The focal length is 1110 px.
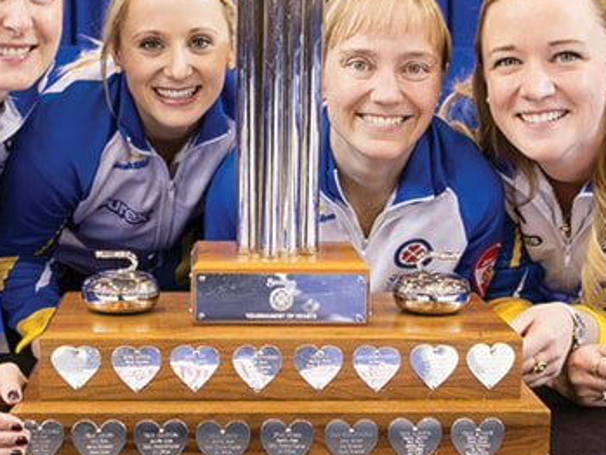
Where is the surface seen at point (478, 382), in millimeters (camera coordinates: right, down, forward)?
(169, 149, 1082)

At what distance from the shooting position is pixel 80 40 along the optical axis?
461 cm

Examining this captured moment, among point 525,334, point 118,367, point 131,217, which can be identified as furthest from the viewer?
point 131,217

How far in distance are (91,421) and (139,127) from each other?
60 cm

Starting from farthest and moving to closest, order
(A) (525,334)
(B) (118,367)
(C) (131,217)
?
(C) (131,217) > (A) (525,334) > (B) (118,367)

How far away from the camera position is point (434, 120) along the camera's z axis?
1.49 metres

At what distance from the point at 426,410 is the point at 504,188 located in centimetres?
51

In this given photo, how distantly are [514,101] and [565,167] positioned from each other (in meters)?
0.16

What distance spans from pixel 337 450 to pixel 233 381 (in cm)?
12

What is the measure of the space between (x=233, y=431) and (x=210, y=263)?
0.17 meters

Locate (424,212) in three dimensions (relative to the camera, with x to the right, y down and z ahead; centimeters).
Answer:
(16, -2, 142)

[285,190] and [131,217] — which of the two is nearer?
[285,190]

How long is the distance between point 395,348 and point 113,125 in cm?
65

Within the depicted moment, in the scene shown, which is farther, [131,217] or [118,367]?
[131,217]

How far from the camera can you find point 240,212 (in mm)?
1183

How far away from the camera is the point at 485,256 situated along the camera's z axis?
1478mm

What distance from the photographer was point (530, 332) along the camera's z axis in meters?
1.28

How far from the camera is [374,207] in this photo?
1.48 m

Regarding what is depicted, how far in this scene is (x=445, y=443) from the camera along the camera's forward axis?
3.53ft

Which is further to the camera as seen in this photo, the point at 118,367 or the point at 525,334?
the point at 525,334

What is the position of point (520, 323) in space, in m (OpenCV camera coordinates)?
(0.25, 0.11, 1.29)

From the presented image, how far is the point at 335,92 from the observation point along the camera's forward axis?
137cm

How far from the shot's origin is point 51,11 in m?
1.38
